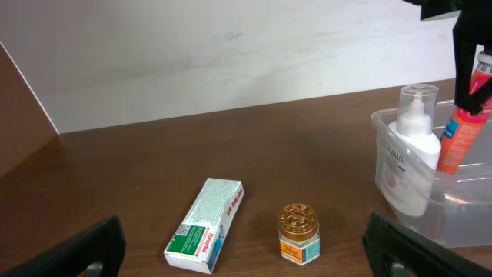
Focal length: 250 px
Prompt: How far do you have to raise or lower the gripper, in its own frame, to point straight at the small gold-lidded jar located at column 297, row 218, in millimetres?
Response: Down 103 millimetres.

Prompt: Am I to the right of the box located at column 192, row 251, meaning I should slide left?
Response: Yes.

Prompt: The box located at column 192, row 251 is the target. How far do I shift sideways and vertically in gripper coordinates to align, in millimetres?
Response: Left 55 millimetres / down 140 millimetres.

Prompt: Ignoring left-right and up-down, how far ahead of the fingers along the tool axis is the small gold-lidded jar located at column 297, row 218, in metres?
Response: Approximately 0.113 metres.

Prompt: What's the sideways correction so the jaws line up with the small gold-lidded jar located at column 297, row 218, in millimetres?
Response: Right 50 millimetres.

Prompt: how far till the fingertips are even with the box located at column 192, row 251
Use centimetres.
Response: Approximately 10.5 centimetres.

